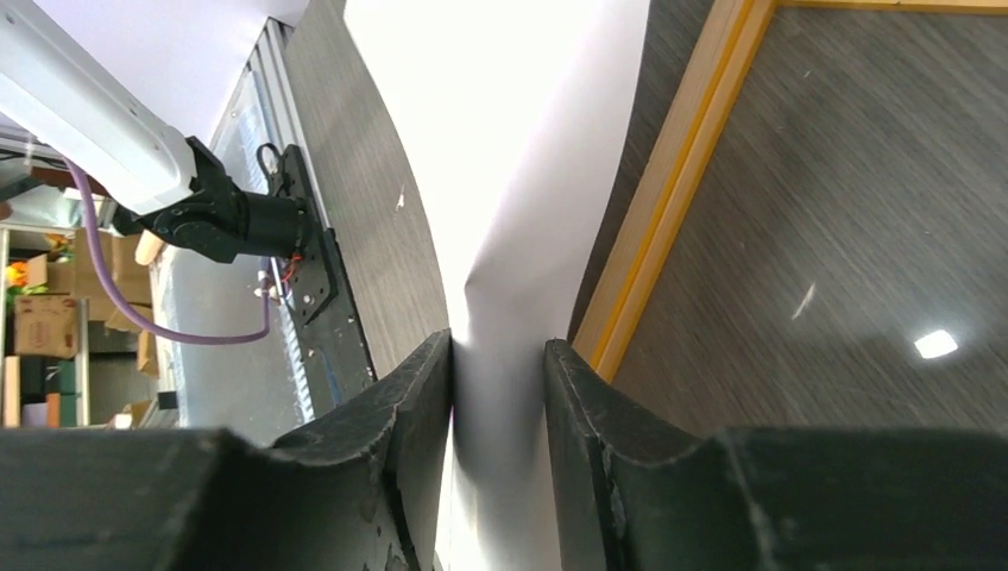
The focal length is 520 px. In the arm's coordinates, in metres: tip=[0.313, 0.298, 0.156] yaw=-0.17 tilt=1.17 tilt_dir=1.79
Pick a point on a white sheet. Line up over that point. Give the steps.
White sheet: at (505, 76)
Spot straight below the gripper: (690, 351)
Offset right in the image ~ -0.011 m
Offset up in the image ~ 0.094 m
Image right, in the arm's axes = (cos(yaw), sin(yaw)) = (cos(-0.17), sin(-0.17)) = (0.986, -0.169)
Image up, in the arm's axes = (-sin(yaw), cos(yaw)) = (0.169, 0.986)
Move = offset right * image right + offset up * image up = -0.011 * (0.986, -0.169) + 0.094 * (0.169, 0.986) = (0.005, 0.095) m
Target = tip + move = (0.313, 0.298) + (0.005, 0.095) = (0.318, 0.393) m
Distance to move = sqrt(0.005**2 + 0.095**2) = 0.095 m
Lined up before the move (within 0.02 m)? 0.095 >= 0.02, so no
